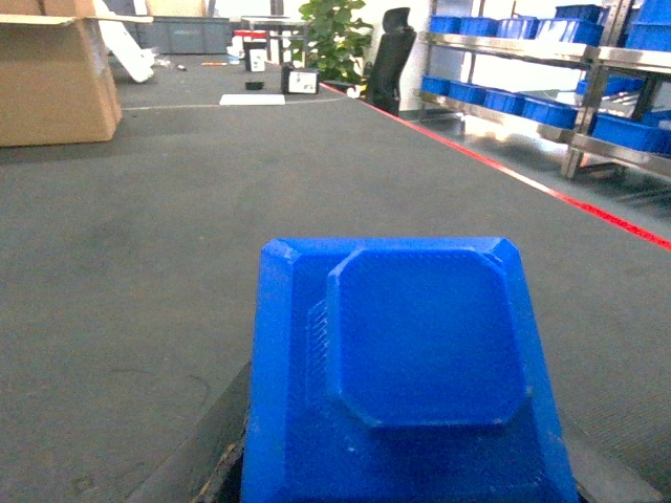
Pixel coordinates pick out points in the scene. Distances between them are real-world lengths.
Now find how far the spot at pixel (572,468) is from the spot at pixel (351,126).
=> 117.1 centimeters
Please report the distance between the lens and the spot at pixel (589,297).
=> 50.2 centimeters
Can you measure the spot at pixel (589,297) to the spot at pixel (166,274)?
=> 50.8 centimeters
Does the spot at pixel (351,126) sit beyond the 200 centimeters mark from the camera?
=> no
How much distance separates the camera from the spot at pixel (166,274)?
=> 51.1 centimeters
